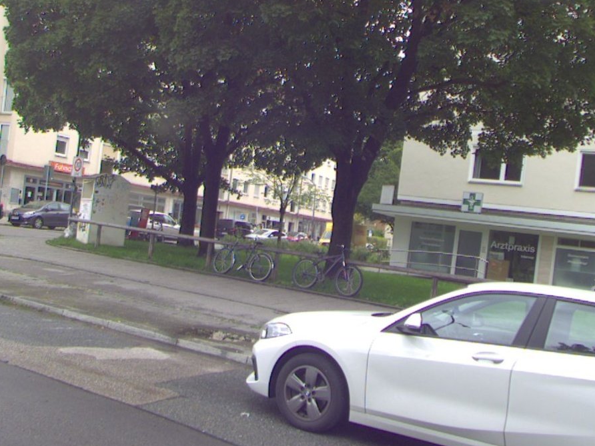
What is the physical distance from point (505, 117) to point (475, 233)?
27.8ft

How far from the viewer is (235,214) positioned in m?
63.4

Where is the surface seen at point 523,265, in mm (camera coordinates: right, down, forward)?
(10457, 1919, 31072)

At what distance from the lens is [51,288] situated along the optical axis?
448 inches

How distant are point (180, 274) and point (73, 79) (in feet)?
18.5

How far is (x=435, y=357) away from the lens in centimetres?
500

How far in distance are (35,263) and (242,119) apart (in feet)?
18.0

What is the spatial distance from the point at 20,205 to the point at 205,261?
24766 mm

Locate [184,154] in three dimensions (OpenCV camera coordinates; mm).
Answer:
(-4296, -2486, 24720)

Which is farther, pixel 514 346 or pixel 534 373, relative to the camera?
pixel 514 346

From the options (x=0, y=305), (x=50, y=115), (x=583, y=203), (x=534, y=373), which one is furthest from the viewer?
(x=583, y=203)

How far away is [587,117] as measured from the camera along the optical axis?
51.9 ft

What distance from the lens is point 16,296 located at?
33.1ft

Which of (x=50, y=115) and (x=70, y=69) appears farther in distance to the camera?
(x=50, y=115)

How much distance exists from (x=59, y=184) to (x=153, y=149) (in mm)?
15359

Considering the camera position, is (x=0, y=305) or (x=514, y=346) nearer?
(x=514, y=346)

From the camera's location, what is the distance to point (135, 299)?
11.3 metres

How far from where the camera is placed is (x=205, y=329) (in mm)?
9341

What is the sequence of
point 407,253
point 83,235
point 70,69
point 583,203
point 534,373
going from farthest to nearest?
point 407,253 > point 583,203 > point 83,235 > point 70,69 > point 534,373

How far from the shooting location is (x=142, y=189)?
4961cm

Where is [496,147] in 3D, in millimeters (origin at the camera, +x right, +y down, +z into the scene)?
(5459, -2016, 18441)

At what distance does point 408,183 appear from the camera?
29.3m

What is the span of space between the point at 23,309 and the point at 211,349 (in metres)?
20.8
